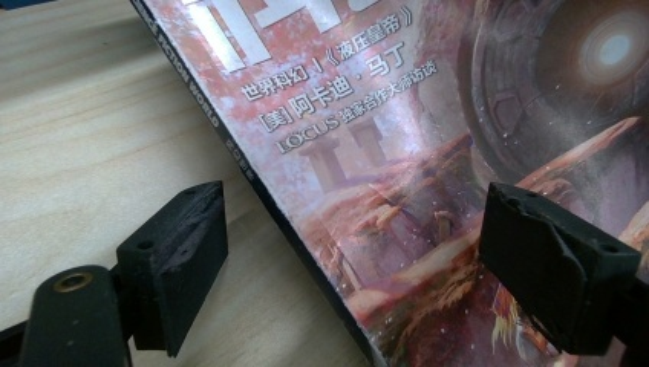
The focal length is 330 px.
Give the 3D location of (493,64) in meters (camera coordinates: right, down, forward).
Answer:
(0.058, -0.040, 0.112)

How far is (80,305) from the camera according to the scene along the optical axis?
0.05 metres

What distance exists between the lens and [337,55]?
0.10 metres

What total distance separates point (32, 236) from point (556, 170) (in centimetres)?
16.0

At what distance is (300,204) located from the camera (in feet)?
0.29

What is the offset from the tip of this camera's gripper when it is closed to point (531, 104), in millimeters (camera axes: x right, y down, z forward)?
(62, -35, 1)

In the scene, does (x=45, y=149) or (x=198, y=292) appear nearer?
(x=198, y=292)

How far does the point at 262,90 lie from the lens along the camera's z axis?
98 millimetres

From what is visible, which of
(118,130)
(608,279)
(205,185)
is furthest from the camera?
(118,130)

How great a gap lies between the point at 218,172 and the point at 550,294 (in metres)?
0.10

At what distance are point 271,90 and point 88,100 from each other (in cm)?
6.5

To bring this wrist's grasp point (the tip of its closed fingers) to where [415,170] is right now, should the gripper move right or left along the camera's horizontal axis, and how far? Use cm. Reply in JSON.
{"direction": "right", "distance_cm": 1.8}

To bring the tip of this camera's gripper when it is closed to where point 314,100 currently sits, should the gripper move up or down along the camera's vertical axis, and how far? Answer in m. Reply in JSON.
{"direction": "up", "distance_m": 0.031}

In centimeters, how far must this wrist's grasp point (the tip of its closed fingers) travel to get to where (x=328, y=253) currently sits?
2.9

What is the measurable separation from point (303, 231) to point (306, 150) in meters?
0.02

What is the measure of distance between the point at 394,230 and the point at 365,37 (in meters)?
0.06

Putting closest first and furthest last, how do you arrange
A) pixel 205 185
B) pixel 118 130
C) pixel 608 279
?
pixel 608 279 < pixel 205 185 < pixel 118 130

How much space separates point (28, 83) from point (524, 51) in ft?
0.54

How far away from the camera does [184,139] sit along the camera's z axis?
0.374ft

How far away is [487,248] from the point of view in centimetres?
9.0

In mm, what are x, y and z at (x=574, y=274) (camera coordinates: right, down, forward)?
(48, 17, 63)

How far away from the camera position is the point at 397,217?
96mm

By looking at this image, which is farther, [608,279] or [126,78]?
[126,78]

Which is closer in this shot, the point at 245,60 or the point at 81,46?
the point at 245,60

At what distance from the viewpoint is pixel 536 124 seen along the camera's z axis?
0.11 metres

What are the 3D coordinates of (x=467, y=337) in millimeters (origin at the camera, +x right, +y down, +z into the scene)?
(40, 43, 92)

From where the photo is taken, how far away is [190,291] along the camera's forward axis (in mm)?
71
